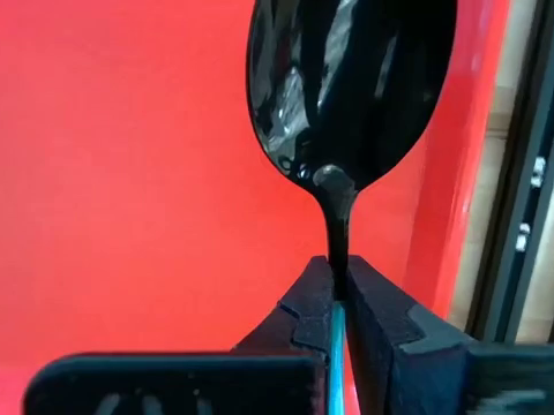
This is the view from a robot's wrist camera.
Query: Could you work out the distance between point x=440, y=204 and the spoon located at x=346, y=87 in cm? Just the number.
Result: 14
Query: From the camera, how far is the spoon located at x=346, y=87 in cm? Just the number.
Result: 8
Query: Estimate how far from the lens point x=299, y=24 is. Give it in cm. Just the number.
Result: 8
Query: Determine whether point x=440, y=204 is positioned farther from the camera than point x=10, y=392. Yes or no?
Result: No
Query: How much distance separates the camera from point x=474, y=70 in cm? Just the number.
Result: 18
Query: How far does the camera sit from point x=299, y=303 in cm? Just the number.
Result: 7
Query: Taking depth into account, what's the distance between point x=91, y=35 and point x=299, y=303 in cm? Just the number.
Result: 20
